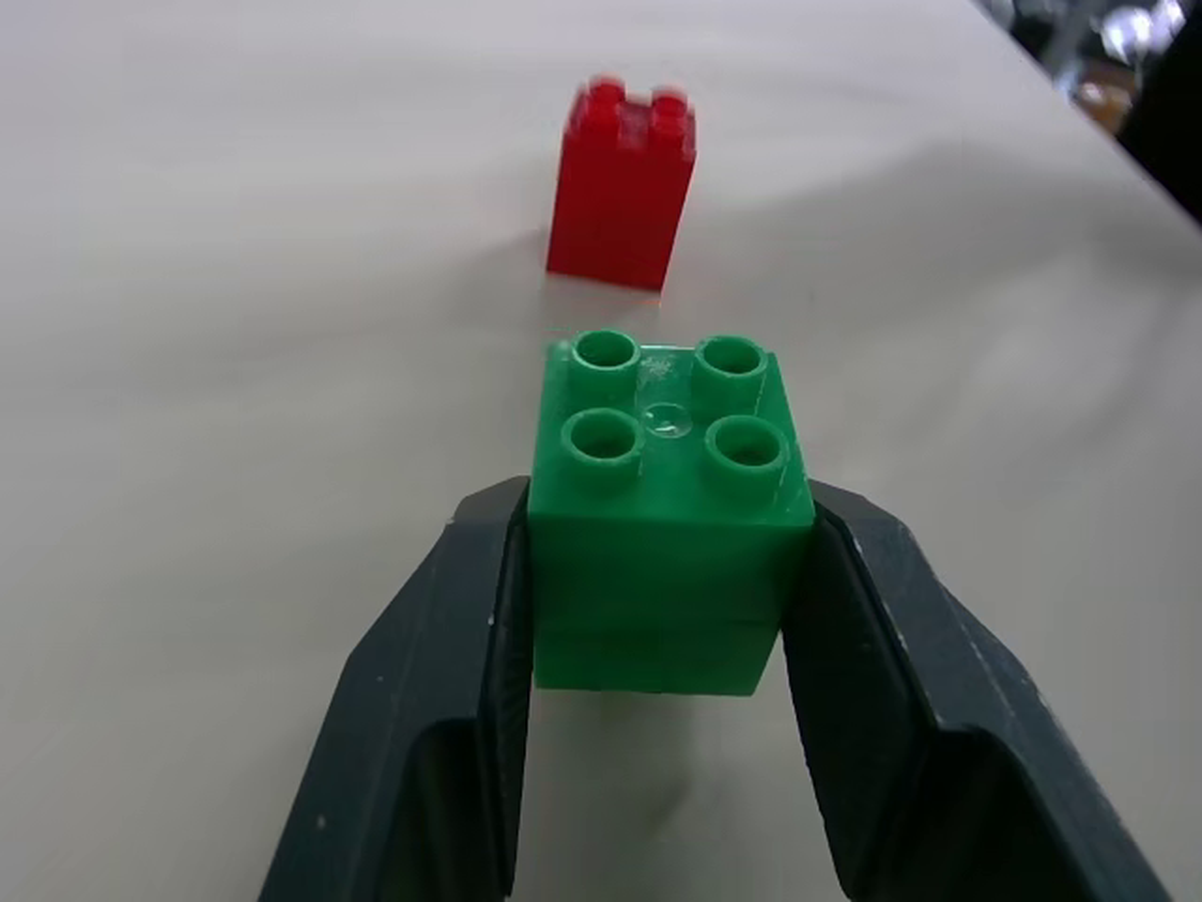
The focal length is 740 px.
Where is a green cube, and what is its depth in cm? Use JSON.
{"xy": [665, 506], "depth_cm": 8.2}
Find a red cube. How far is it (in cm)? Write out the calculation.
Location: (624, 181)
Endpoints: (603, 281), (638, 99)
Apparent size = √((638 − 603)² + (281 − 99)²) = 185 px
Physical size ≈ 4.6 cm
Distance from the camera = focal length × physical size ÷ apparent size = 740 × 4.6 ÷ 185 = 18.4 cm
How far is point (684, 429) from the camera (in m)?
0.09
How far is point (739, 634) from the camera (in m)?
0.10
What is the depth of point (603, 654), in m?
0.10
